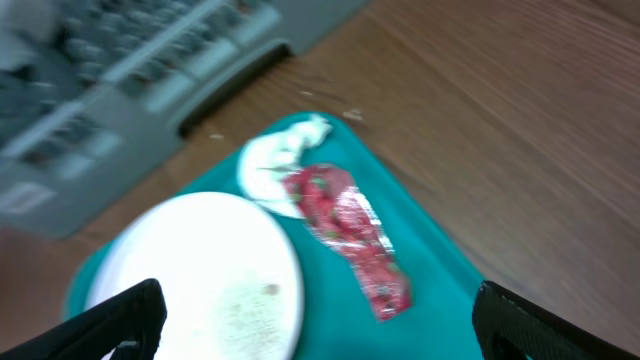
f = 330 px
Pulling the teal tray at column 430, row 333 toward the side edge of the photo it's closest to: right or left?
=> right
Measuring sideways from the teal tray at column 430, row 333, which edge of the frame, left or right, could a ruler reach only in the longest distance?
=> left
